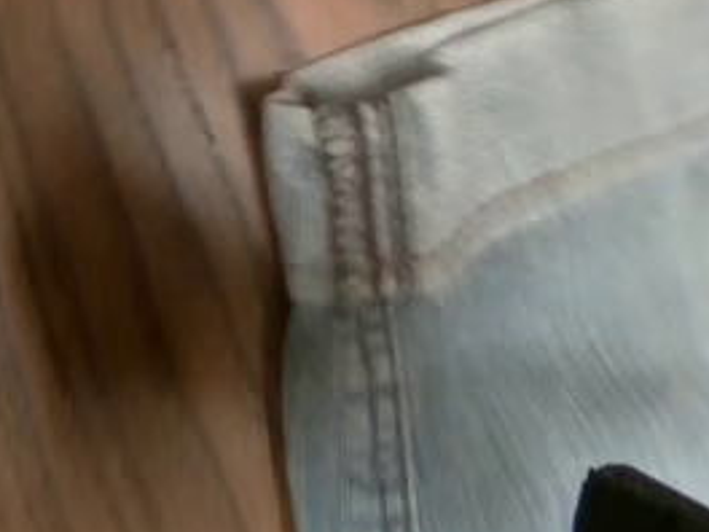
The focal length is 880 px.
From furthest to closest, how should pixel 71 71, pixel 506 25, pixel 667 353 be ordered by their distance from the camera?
1. pixel 667 353
2. pixel 506 25
3. pixel 71 71

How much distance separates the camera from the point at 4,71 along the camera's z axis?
131mm

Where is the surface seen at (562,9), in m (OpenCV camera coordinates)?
(0.035, -0.044, 0.157)

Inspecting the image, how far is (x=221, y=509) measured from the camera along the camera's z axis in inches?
6.31

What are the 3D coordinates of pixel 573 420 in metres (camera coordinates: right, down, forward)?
(0.039, 0.028, 0.177)

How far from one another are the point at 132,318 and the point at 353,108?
52 millimetres

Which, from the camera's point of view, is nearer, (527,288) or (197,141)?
(197,141)

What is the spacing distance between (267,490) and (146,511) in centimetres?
2.2

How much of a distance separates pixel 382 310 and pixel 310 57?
0.046 m

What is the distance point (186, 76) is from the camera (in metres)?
0.140

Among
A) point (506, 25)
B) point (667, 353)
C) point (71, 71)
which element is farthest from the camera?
point (667, 353)

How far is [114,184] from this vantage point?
5.55 inches

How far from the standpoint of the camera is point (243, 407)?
157 mm

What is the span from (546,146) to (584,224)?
16 mm

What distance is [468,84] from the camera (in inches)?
6.11

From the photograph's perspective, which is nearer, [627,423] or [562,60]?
[562,60]

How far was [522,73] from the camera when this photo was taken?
0.158 m

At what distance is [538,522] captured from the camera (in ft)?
0.587

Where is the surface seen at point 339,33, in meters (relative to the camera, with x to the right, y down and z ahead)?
(-0.003, -0.039, 0.147)

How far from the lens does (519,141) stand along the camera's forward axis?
0.526ft

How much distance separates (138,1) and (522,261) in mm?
82

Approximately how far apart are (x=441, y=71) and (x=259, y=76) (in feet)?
0.104

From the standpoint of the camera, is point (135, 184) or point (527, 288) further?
point (527, 288)
